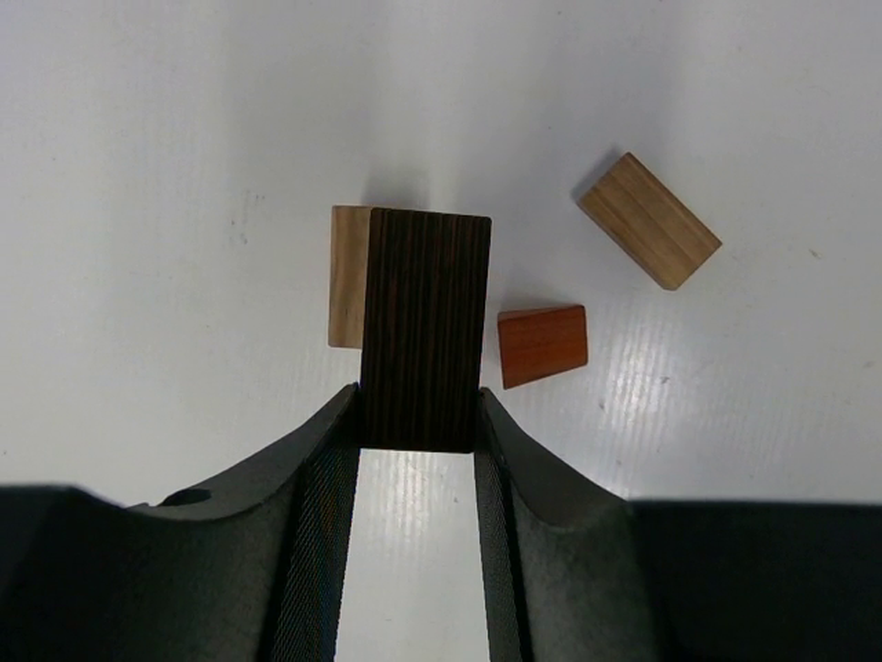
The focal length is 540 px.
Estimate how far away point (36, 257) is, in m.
0.287
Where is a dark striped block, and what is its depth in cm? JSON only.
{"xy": [423, 326], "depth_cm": 13.3}
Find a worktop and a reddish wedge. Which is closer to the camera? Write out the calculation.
Worktop: at (167, 164), depth ≈ 27.3 cm
Reddish wedge: at (543, 344), depth ≈ 24.1 cm
Depths: 24.1 < 27.3
Closer to the camera: reddish wedge
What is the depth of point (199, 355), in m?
0.284
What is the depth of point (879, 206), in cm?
24.3
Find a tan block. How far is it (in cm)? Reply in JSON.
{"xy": [349, 276], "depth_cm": 22.1}
